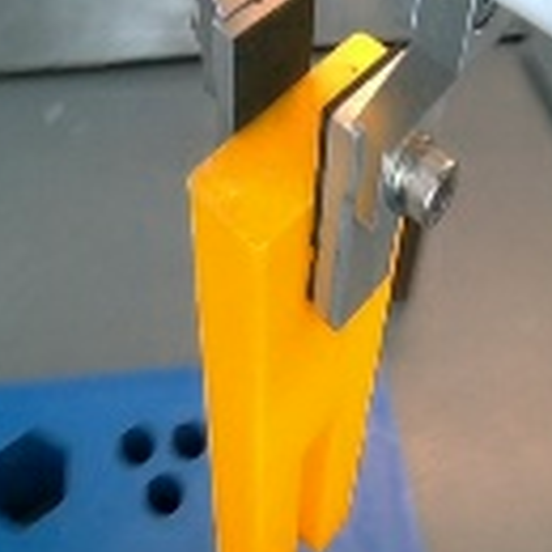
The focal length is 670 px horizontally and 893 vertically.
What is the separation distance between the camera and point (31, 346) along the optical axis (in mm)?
424

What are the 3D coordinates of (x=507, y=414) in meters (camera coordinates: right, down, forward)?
(0.145, 0.065, 0.414)

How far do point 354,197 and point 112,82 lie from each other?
0.502 metres

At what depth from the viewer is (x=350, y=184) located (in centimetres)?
12.0

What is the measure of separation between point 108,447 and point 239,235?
0.742 feet

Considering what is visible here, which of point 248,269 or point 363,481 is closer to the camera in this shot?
point 248,269

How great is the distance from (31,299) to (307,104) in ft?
1.142

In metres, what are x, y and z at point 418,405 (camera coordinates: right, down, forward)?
(0.089, 0.061, 0.414)

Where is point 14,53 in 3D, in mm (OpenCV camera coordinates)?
(-224, -142, 580)

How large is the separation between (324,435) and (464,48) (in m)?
0.108

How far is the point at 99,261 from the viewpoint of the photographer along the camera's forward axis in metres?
0.468

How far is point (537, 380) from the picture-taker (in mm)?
429

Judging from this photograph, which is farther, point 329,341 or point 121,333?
point 121,333

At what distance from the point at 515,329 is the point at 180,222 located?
9.53 inches

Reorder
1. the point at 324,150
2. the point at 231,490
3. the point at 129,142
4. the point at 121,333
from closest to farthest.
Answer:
the point at 324,150 < the point at 231,490 < the point at 121,333 < the point at 129,142

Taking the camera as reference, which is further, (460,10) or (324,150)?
(324,150)

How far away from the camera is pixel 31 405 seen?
34.0 cm

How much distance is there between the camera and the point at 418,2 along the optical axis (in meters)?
0.113

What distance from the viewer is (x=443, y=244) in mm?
494

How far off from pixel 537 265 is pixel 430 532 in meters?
0.193

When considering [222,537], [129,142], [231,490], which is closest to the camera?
[231,490]

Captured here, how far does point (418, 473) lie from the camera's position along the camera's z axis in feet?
1.269

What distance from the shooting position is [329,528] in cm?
23.4
